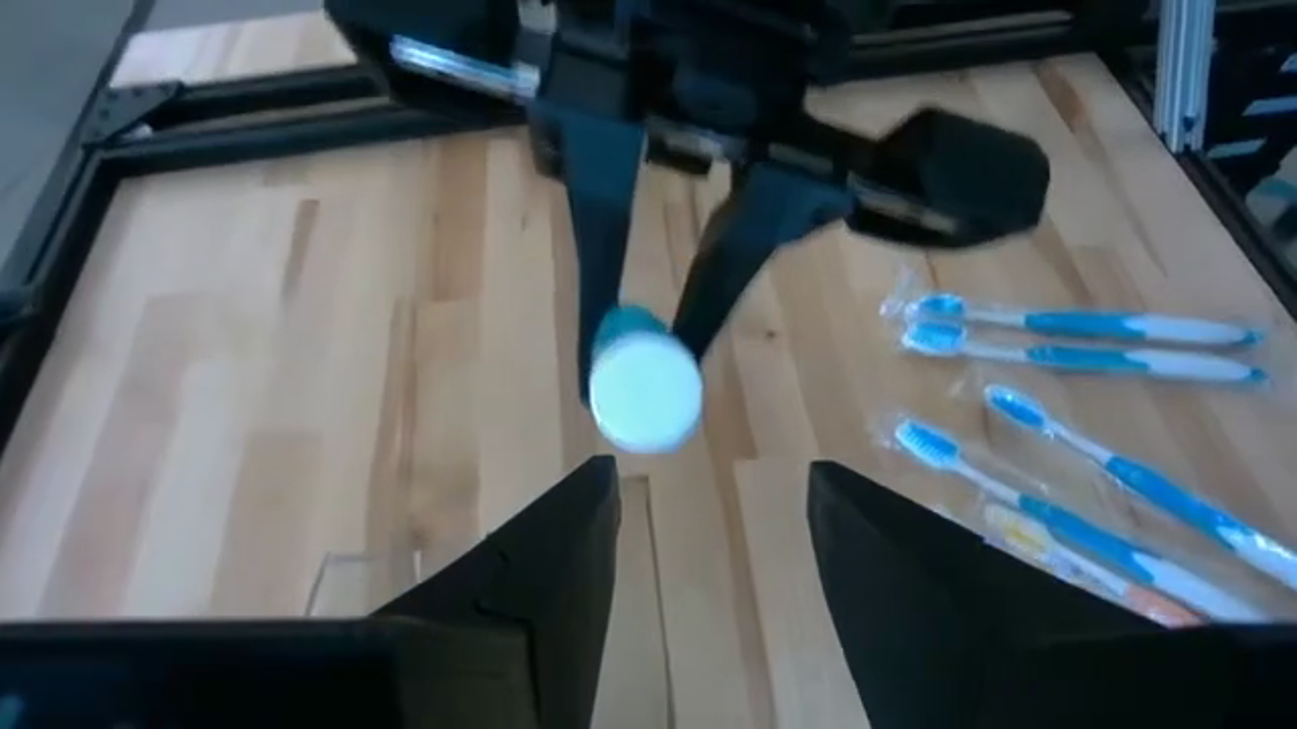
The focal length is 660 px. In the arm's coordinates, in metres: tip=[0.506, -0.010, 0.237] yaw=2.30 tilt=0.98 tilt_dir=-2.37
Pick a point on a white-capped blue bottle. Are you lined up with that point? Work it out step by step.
White-capped blue bottle: at (645, 375)
Spot straight below the gripper: (716, 709)
Error right in the image ≈ -0.013 m
Error up in the image ≈ 0.028 m
Image right, in the arm's axes = (cos(yaw), sin(yaw)) = (cos(2.30), sin(2.30)) = (-0.666, 0.746)
Image up, in the arm's axes = (-sin(yaw), cos(yaw)) = (-0.746, -0.666)
Move = error right * image right + error up * image up = -0.013 * (-0.666, 0.746) + 0.028 * (-0.746, -0.666) = (-0.012, -0.028) m
Goal = tip + move = (0.506, -0.010) + (-0.012, -0.028) = (0.494, -0.038) m
Distance to move = sqrt((-0.012)^2 + (-0.028)^2) = 0.030 m
Lined up (within 0.02 m)? 0.030 >= 0.02, so no
